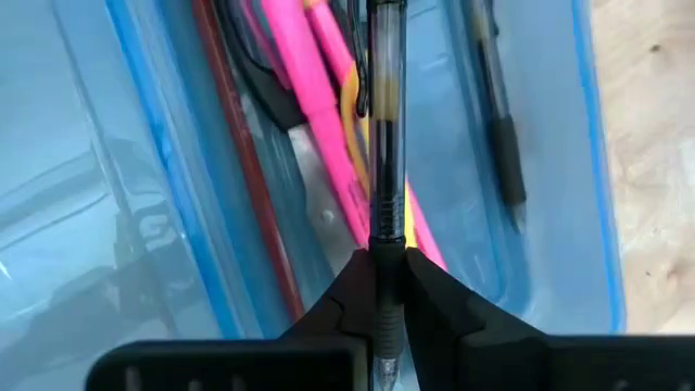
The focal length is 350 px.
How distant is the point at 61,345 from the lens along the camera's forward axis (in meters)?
0.11

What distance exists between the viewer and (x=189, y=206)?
0.12 metres

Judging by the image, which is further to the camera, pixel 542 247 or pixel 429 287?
pixel 542 247

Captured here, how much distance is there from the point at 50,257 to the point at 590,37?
244mm

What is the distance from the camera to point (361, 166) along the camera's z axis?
11.9 cm

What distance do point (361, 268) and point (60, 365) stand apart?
10.3cm

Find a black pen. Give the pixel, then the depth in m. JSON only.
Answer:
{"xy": [386, 130], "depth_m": 0.088}

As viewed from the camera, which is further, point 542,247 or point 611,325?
point 611,325

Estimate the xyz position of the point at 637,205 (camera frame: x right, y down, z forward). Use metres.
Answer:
(0.162, 0.004, 0.196)

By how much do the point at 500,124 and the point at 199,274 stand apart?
136 millimetres

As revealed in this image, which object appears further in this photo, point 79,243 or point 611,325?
point 611,325

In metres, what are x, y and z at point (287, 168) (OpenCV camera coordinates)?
(-0.023, -0.011, 0.127)

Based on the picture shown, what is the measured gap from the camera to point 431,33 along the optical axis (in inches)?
5.68

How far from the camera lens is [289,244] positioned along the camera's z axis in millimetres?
131

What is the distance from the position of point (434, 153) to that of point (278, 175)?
0.07 metres

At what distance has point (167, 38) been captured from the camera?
0.361 ft

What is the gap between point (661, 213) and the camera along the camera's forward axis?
0.665 ft

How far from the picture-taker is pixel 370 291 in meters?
0.08
